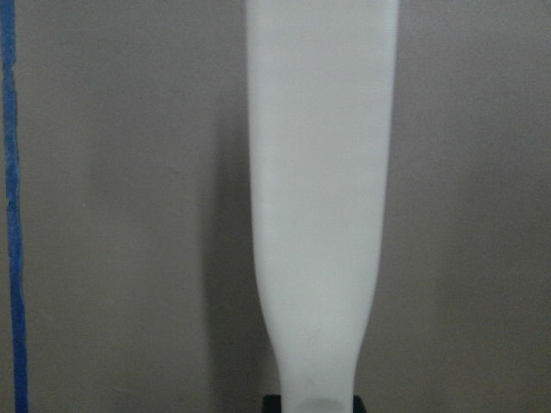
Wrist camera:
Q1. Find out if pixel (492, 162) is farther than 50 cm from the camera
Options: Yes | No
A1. No

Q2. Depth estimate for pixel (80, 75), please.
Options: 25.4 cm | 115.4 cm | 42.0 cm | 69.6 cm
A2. 25.4 cm

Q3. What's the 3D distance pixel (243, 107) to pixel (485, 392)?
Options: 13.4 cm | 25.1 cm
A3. 25.1 cm

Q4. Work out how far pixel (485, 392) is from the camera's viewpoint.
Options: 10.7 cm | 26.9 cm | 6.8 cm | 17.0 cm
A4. 26.9 cm

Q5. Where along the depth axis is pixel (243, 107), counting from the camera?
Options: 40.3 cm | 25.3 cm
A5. 25.3 cm

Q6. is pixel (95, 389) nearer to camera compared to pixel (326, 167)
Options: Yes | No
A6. No

